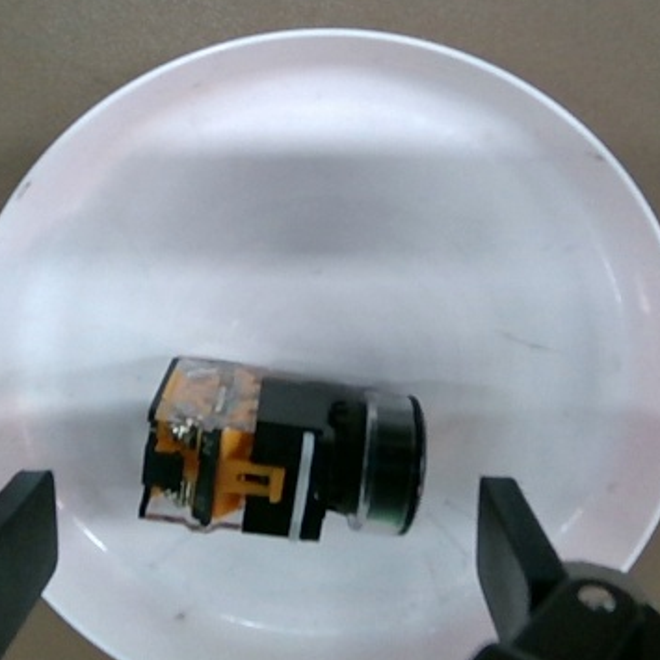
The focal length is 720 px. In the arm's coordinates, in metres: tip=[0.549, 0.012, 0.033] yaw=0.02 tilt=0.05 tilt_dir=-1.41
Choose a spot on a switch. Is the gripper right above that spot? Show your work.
Switch: at (277, 471)
Spot straight below the gripper: (273, 486)
Gap right in the image ≈ 0.001 m
Gap up in the image ≈ 0.004 m
Image right, in the arm's axes = (cos(yaw), sin(yaw)) = (cos(0.02), sin(0.02)) = (1.000, 0.020)
Image up, in the arm's axes = (-sin(yaw), cos(yaw)) = (-0.020, 1.000)
Move = gap right × image right + gap up × image up = 0.001 × (1.000, 0.020) + 0.004 × (-0.020, 1.000) = (0.001, 0.004) m
New position = tip + move = (0.549, 0.012) + (0.001, 0.004) = (0.550, 0.016) m
Length of the move = √(0.001² + 0.004²) = 0.004 m
Lined up (within 0.02 m)? 0.004 < 0.02, so yes
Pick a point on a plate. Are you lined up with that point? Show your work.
Plate: at (333, 175)
Spot straight below the gripper: (273, 486)
Gap right in the image ≈ 0.015 m
Gap up in the image ≈ 0.070 m
Image right, in the arm's axes = (cos(yaw), sin(yaw)) = (cos(0.02), sin(0.02)) = (1.000, 0.020)
Image up, in the arm's axes = (-sin(yaw), cos(yaw)) = (-0.020, 1.000)
Move = gap right × image right + gap up × image up = 0.015 × (1.000, 0.020) + 0.070 × (-0.020, 1.000) = (0.014, 0.070) m
New position = tip + move = (0.549, 0.012) + (0.014, 0.070) = (0.563, 0.082) m
Length of the move = √(0.014² + 0.070²) = 0.071 m
Lined up (within 0.02 m)? 0.071 ≥ 0.02, so no
